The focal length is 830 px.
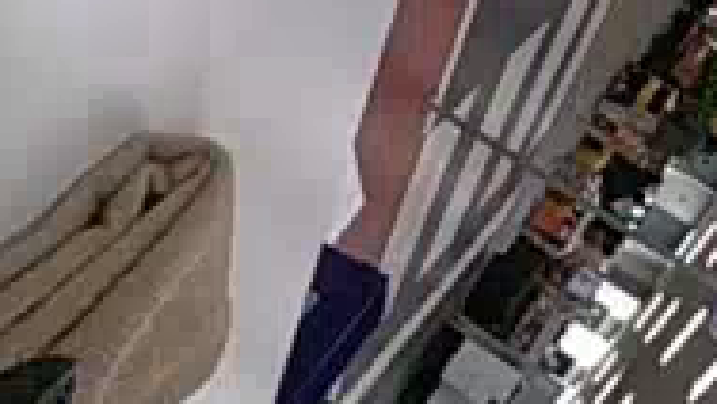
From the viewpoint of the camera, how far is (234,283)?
2.081 ft

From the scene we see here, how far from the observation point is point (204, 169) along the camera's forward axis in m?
0.421

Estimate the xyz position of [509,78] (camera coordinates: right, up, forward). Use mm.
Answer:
(935, 769, 5026)

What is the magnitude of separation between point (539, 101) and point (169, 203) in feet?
19.639

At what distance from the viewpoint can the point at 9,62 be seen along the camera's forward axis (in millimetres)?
305

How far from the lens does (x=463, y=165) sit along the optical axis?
17.134ft

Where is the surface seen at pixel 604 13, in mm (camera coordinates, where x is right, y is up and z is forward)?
(1989, 1526, 6474)

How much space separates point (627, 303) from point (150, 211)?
947.2 cm

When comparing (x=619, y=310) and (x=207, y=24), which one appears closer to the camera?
(x=207, y=24)

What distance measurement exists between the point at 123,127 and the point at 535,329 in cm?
911.6

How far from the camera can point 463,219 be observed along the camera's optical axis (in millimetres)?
6241

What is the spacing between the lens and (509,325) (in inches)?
360.64

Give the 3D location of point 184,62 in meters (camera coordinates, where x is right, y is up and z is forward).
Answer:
(-0.083, 0.068, 0.402)

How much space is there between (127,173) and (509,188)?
6.996 meters

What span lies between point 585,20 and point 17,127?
609.7 cm

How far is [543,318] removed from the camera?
9176 millimetres

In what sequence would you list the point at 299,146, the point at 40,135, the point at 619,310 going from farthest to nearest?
the point at 619,310, the point at 299,146, the point at 40,135

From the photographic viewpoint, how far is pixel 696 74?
31.026 ft

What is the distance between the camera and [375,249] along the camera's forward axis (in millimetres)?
4635

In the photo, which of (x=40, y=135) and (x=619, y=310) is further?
(x=619, y=310)

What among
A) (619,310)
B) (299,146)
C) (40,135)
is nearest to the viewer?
(40,135)

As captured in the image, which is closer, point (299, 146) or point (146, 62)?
point (146, 62)

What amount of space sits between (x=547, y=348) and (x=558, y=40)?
4.527 metres
